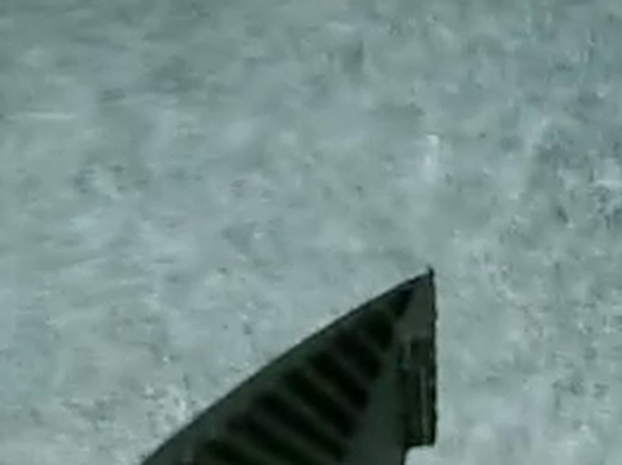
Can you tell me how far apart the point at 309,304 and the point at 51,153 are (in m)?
0.063

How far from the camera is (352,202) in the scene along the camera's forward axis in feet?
0.723

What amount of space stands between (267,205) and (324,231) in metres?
0.013

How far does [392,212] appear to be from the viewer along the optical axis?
0.219 m

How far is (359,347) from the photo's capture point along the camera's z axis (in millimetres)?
118

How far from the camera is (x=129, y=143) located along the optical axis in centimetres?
23.2

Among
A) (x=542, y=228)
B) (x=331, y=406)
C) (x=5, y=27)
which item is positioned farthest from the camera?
(x=5, y=27)

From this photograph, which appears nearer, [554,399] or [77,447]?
[554,399]

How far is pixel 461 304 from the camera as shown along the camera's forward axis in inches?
8.59

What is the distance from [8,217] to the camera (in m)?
0.243

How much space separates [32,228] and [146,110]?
0.120ft

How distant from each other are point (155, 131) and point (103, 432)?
0.218 ft

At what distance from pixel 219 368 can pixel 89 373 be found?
0.029 m

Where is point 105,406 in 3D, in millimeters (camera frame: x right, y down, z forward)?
(-43, 37, 244)

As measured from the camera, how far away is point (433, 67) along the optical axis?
21.1 centimetres

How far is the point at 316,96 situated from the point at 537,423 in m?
0.081

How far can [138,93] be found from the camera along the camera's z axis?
229mm

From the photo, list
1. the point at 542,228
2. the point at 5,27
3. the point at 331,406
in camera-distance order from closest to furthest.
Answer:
the point at 331,406, the point at 542,228, the point at 5,27

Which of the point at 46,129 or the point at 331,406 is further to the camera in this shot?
the point at 46,129

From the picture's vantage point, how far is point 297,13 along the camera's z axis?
21.7 centimetres

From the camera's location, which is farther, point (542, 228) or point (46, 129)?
point (46, 129)

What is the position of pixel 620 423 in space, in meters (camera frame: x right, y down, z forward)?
(0.062, 0.039, 0.214)

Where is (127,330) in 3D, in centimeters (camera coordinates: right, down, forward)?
(-3.8, 2.1, 24.0)
